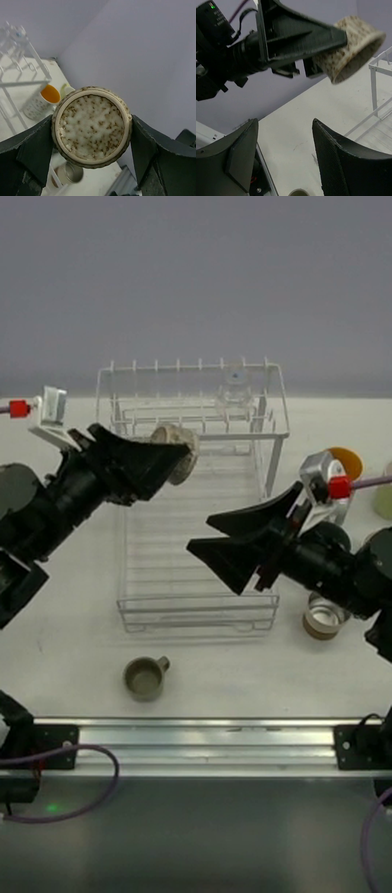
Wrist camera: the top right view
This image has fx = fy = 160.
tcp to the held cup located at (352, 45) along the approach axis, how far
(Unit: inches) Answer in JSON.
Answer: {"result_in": 2.1}
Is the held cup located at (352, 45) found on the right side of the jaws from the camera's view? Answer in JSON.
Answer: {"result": true}
